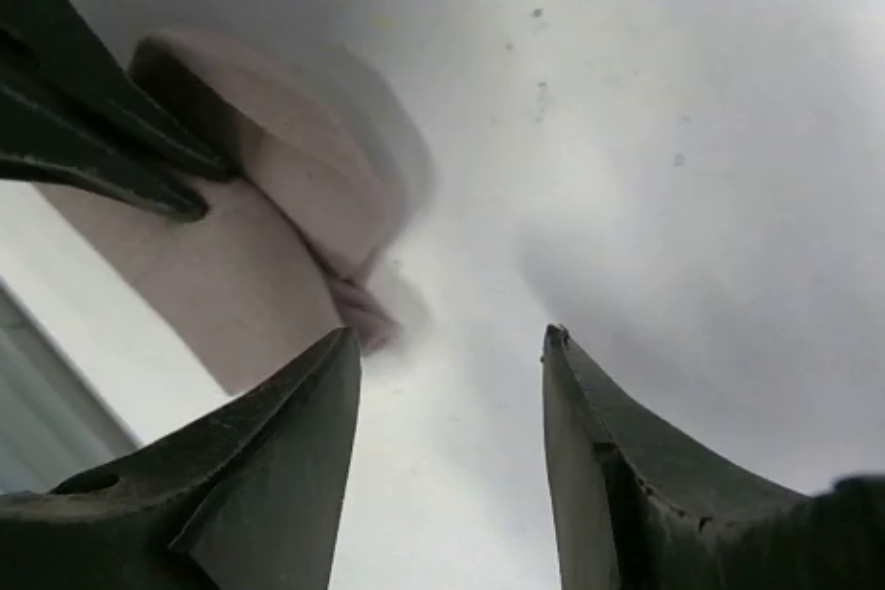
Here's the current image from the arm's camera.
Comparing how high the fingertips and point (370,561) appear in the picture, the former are higher.
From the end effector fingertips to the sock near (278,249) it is 0.06 metres.
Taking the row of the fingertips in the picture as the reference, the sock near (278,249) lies above it.
